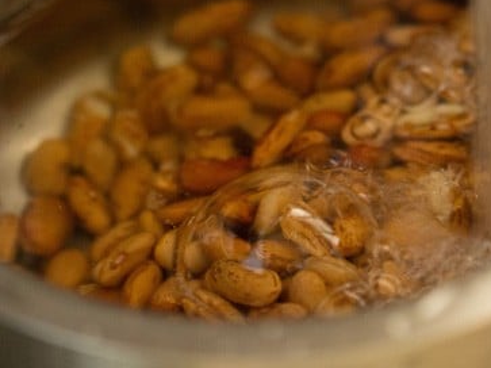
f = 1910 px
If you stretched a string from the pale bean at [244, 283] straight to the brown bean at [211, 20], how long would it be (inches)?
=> As the crow flies, the pale bean at [244, 283] to the brown bean at [211, 20] is 3.2 inches.
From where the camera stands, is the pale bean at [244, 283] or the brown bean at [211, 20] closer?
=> Between the pale bean at [244, 283] and the brown bean at [211, 20], the one more in the foreground is the pale bean.
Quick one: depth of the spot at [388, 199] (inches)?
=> From the viewpoint of this photo, the spot at [388, 199] is 13.1 inches away.
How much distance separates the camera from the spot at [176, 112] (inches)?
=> The camera's distance to the spot at [176, 112] comes out to 14.1 inches.
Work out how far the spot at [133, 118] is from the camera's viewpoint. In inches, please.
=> The spot at [133, 118] is at a depth of 14.2 inches.
